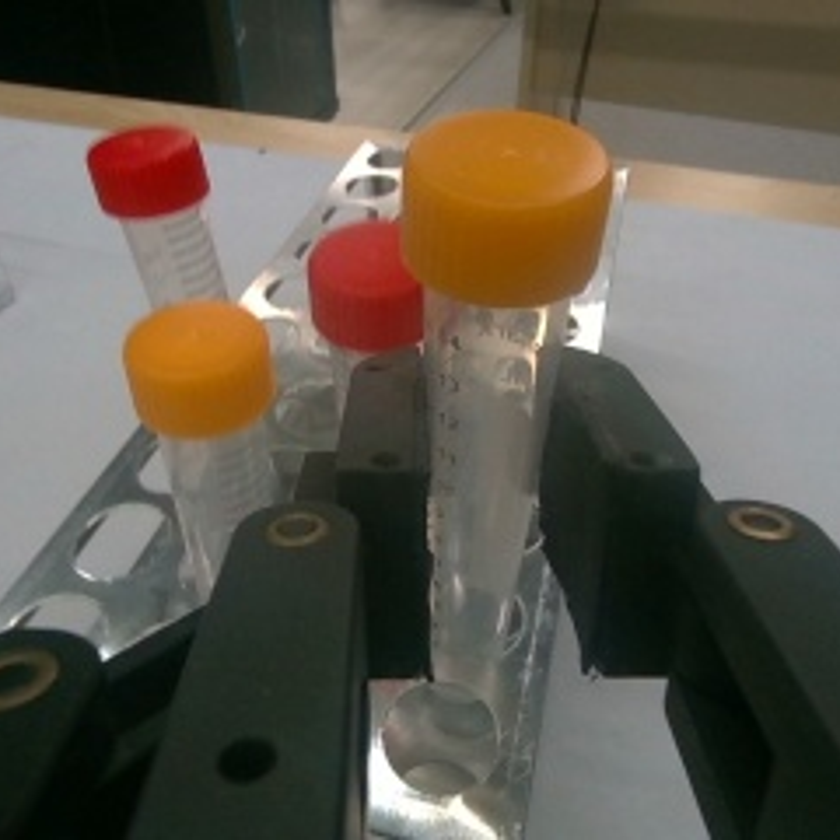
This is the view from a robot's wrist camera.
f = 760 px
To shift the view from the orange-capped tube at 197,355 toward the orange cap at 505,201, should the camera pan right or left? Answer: right
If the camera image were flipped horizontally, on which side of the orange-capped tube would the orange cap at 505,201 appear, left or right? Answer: left
